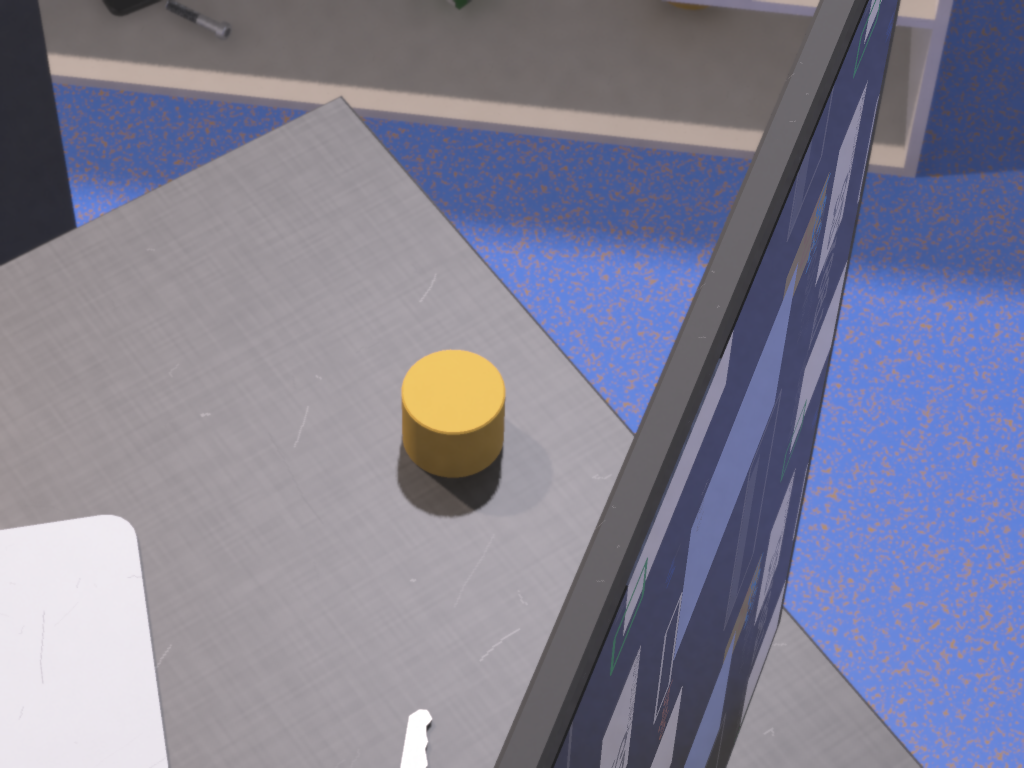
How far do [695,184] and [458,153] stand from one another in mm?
196

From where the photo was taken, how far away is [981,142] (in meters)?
2.299

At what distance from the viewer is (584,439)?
3.450ft

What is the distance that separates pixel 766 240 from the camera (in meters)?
0.557

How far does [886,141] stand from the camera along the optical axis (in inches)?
89.90

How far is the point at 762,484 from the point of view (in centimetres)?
69.9

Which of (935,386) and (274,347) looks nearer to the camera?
(274,347)

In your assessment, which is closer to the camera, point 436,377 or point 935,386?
point 436,377

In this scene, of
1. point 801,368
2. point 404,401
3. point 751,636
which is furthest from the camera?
point 404,401

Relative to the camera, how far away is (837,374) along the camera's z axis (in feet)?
7.081

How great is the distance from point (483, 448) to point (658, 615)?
0.462 m

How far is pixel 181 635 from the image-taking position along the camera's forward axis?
3.276 feet

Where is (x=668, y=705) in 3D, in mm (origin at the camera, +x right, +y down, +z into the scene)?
(36, 74, 644)

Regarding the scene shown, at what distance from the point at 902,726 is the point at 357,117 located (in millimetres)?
971

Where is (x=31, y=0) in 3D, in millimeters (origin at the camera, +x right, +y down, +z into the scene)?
(-259, -207, 1502)

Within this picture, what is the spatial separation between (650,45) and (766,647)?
1510mm

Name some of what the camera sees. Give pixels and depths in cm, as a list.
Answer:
- cylinder (453, 413): 102.1 cm

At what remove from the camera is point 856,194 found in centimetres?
70.4
